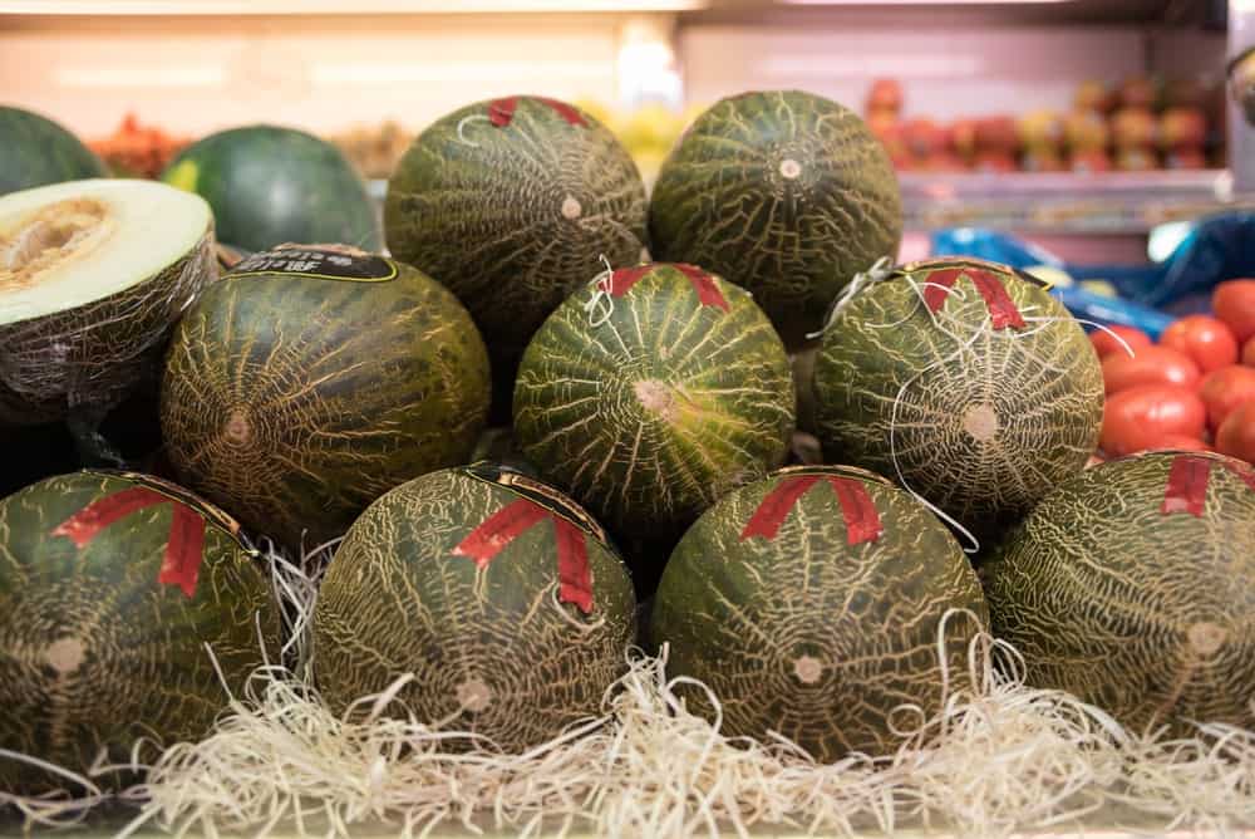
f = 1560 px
Q1. Judging by the image, how wide do you think the round melon seen at <818, 609> is?
A1. 159 mm

Q2. How long do you think the red tomato seen at <1150, 417> is?
A2. 73 mm

Q3. Before I go further, how long is the black sticker label seen at <318, 265>?
A3. 89 mm

